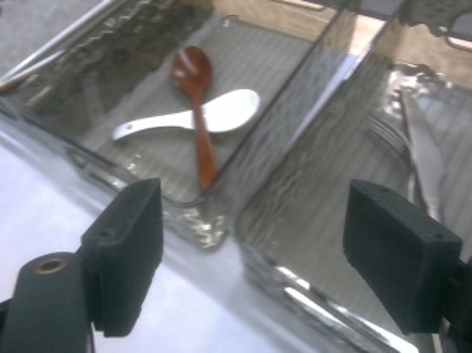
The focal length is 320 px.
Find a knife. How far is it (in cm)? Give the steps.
Location: (425, 149)
Edges: (413, 157), (440, 150)
Apparent span = √((440 - 413)² + (157 - 150)²) = 28 px
True span ≈ 2.3 cm
Depth = focal length · true span / apparent span = 320 · 2.3 / 28 = 26.3 cm
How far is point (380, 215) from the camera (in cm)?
8.2
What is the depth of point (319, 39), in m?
0.232
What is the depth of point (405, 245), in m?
0.073
